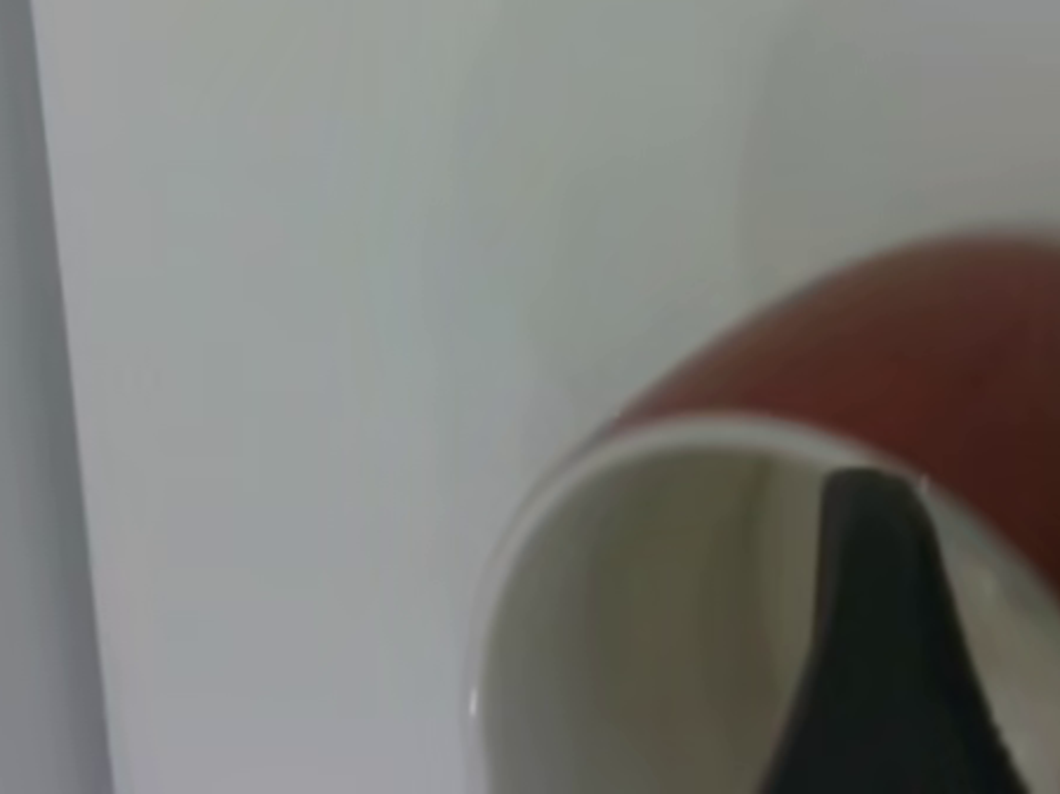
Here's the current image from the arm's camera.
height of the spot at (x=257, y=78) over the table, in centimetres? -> 0.0 cm
